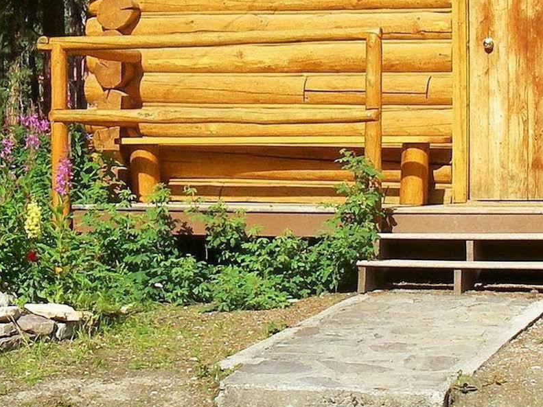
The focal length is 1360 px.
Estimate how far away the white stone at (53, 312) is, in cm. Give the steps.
Endpoints: (24, 308), (82, 316)
Real size ≈ 36.7 cm
Size in the image = √((82 - 24)² + (316 - 308)²) = 59 px
Depth = focal length × real size / size in the image = 1360 × 36.7 / 59 = 846.0 cm
